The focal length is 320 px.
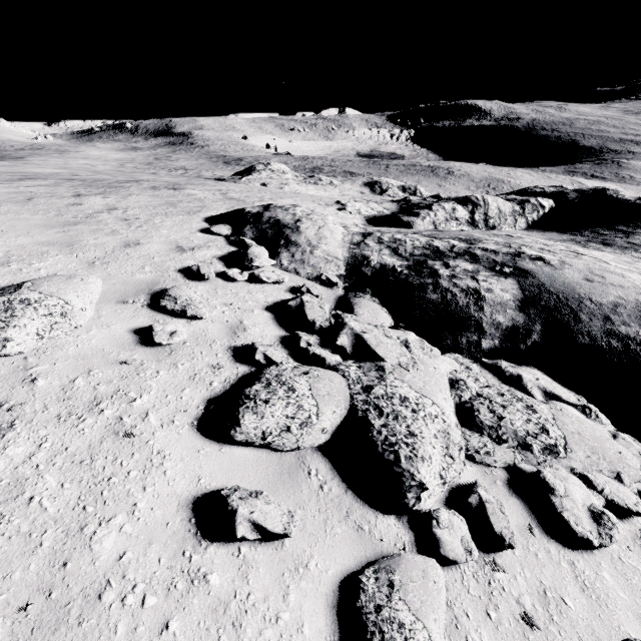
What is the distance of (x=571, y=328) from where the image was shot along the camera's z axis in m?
6.63

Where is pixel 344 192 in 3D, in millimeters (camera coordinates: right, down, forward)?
(2296, -12457, 31266)

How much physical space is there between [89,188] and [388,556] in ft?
51.8

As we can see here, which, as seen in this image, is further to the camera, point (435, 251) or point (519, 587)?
point (435, 251)

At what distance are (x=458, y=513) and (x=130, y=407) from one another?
3915 millimetres

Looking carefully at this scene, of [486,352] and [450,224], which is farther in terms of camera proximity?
[450,224]

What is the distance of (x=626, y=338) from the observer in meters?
6.38

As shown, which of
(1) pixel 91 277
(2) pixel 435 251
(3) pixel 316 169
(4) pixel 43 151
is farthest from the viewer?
(4) pixel 43 151

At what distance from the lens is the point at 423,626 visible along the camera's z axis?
2.49 metres

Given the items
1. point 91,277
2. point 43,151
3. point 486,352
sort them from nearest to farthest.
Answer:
point 91,277 < point 486,352 < point 43,151

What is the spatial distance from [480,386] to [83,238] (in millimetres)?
8964

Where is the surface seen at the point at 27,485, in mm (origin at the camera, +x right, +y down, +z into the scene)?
(-2519, 1417, 2756)

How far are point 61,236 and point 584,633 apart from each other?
10410 millimetres

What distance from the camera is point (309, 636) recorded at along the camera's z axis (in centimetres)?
237

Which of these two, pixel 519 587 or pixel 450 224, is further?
pixel 450 224

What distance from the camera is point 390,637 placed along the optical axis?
237 cm

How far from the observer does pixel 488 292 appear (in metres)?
7.36

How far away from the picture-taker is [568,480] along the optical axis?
424cm

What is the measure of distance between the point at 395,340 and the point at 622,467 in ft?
12.3

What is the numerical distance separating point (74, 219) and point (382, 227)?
44.7 feet

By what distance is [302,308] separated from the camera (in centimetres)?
623

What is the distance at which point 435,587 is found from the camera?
2.74m

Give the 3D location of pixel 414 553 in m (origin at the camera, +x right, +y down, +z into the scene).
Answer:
(0.91, 2.25, 3.10)
